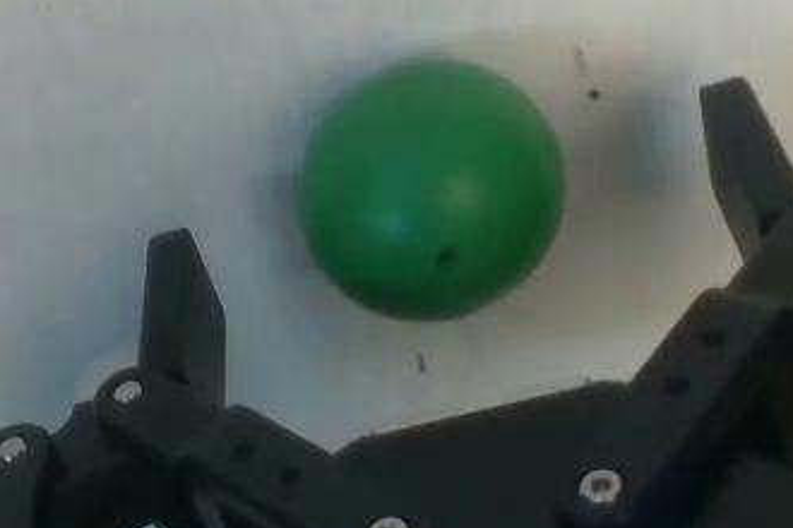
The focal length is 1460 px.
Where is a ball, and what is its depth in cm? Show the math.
Pixel: (433, 186)
Opposite edges: (315, 261), (545, 117)
Apparent size = √((545 - 315)² + (261 - 117)²) = 271 px
Actual size ≈ 4.3 cm
Distance = focal length · actual size / apparent size = 1460 · 4.3 / 271 = 23.2 cm
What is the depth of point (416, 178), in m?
0.221
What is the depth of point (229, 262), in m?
0.278
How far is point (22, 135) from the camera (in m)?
0.262
